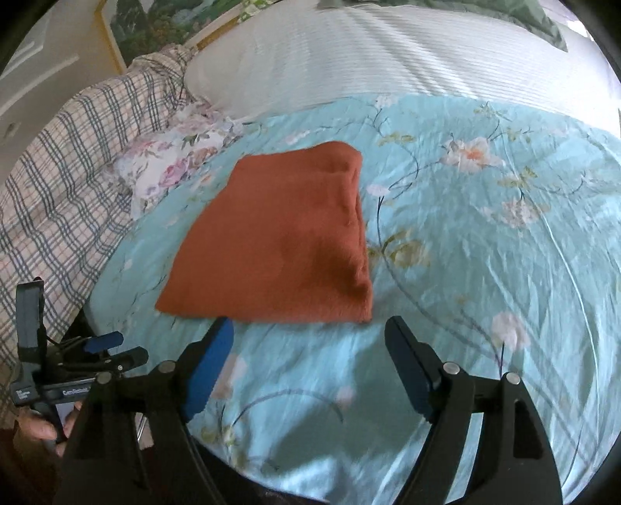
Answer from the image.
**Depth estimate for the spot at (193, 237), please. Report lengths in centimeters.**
28.0 centimeters, roughly.

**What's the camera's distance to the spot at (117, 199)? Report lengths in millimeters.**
Close to 515 millimeters.

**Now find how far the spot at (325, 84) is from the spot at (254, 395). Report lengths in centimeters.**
I'd say 65.6 centimeters.

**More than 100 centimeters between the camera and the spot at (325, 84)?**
nope

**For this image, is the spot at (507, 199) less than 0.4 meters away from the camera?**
yep

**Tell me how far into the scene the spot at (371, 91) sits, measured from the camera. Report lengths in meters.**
That's 0.477 meters.

